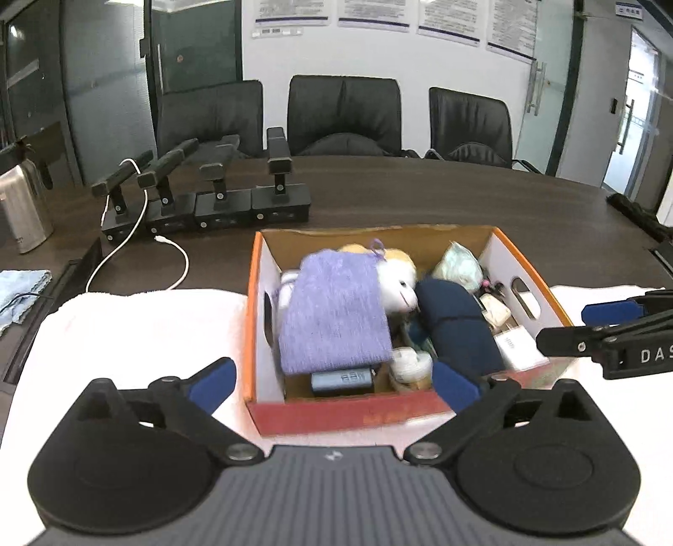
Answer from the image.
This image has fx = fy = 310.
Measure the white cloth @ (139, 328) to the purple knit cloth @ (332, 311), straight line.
23.9 cm
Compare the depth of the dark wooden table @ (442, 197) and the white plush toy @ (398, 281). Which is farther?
The dark wooden table
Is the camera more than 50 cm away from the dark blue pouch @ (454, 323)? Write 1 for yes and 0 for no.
0
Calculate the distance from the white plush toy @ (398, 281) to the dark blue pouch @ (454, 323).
6.8 cm
